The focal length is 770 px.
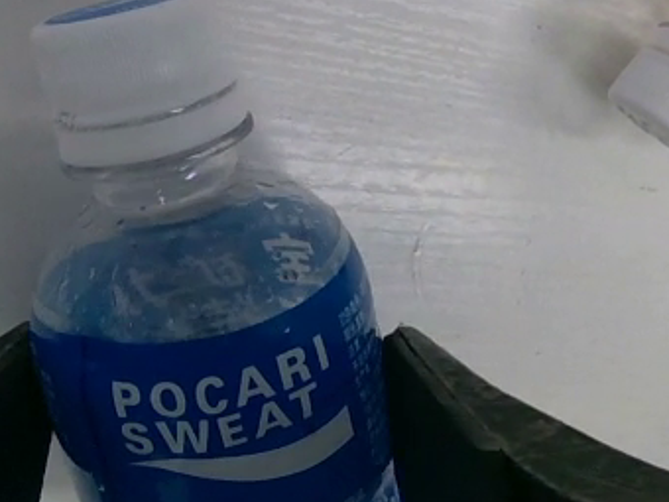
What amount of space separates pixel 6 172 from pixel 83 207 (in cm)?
1.7

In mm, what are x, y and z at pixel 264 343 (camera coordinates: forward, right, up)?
(111, -10, -13)

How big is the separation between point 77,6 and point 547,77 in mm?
104

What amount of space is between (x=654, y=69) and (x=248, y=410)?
10.5 centimetres

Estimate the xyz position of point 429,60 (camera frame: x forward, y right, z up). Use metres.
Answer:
(0.168, 0.020, 0.041)

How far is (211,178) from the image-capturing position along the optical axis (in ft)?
0.387

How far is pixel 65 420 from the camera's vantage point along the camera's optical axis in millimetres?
120

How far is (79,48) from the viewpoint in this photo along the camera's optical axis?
106mm

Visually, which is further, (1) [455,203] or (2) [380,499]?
(1) [455,203]

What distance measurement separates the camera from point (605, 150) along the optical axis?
0.636 feet

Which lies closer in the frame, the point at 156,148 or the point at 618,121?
the point at 156,148

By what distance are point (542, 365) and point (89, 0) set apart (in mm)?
151

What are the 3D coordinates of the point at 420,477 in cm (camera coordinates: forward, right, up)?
(12.1, 1.3, -3.5)

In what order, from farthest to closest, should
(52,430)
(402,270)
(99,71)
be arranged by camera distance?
(402,270)
(52,430)
(99,71)

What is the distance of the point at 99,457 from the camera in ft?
0.389

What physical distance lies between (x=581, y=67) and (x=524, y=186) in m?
0.029

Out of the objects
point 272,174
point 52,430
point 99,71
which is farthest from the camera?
point 272,174

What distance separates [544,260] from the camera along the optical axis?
0.202m

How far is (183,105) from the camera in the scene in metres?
0.110

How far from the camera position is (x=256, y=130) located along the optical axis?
16.1 centimetres

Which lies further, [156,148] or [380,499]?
[380,499]

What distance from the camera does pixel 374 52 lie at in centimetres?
16.3

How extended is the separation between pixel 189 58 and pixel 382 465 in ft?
0.248
